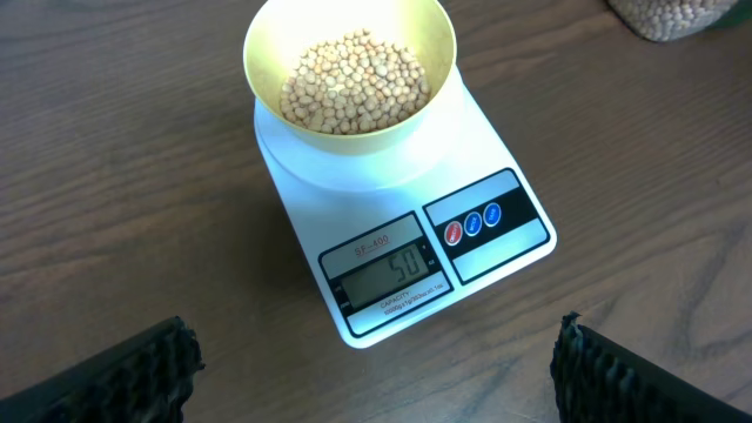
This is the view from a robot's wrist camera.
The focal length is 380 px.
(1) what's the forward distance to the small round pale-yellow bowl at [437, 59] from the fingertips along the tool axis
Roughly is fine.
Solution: 18 centimetres
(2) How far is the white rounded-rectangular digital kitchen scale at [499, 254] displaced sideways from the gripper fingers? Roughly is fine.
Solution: right by 8 centimetres
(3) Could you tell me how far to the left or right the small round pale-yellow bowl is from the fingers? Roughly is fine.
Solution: right by 4 centimetres
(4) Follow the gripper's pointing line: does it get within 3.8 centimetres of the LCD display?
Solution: no
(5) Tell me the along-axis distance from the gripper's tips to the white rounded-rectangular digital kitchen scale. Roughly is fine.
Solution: 13 centimetres
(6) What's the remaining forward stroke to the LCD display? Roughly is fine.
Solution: 12 centimetres
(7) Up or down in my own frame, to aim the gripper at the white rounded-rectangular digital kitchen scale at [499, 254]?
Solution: down
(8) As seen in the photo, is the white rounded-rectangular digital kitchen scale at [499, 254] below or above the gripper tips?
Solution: above
